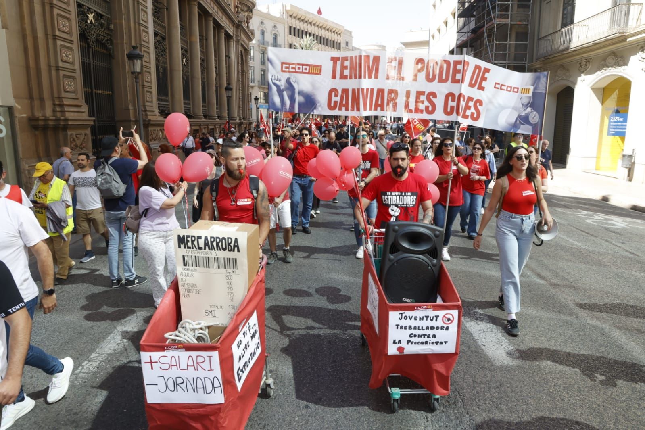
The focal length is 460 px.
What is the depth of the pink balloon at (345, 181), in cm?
561.7
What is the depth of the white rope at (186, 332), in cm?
312.5
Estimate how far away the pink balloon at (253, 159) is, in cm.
607.0
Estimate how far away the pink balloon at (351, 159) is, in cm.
562.9
